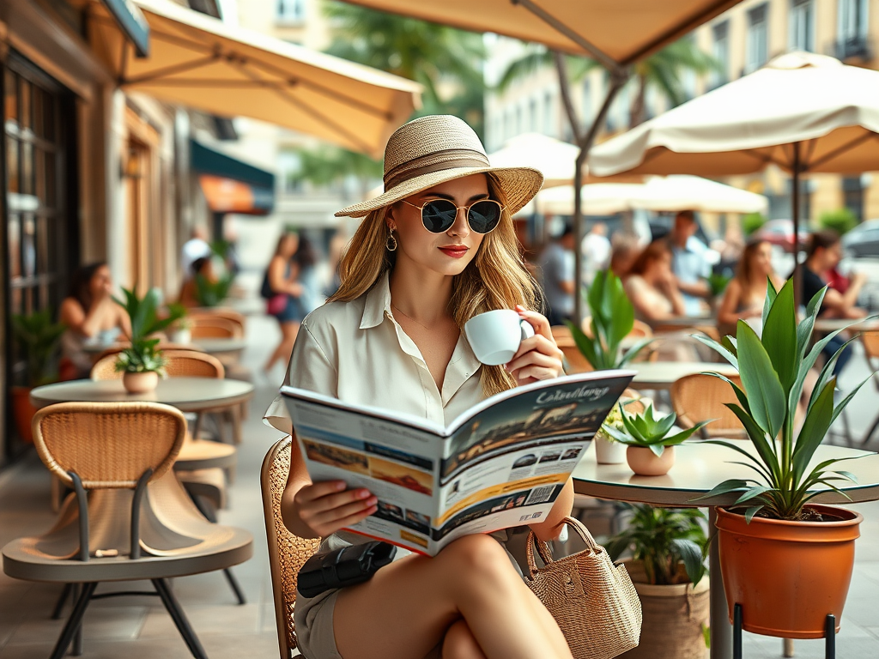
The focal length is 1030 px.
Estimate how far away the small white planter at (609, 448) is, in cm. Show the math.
Endpoints: (595, 449), (626, 449)
Real size ≈ 8.8 cm
Apparent size = 626 − 595 = 31 px
Distance = focal length × real size / apparent size = 1030 × 8.8 / 31 = 292.4 cm
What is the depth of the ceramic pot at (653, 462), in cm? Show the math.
Endpoints: (626, 460), (674, 460)
Real size ≈ 12.5 cm
Apparent size = 674 − 626 = 48 px
Distance = focal length × real size / apparent size = 1030 × 12.5 / 48 = 268.2 cm
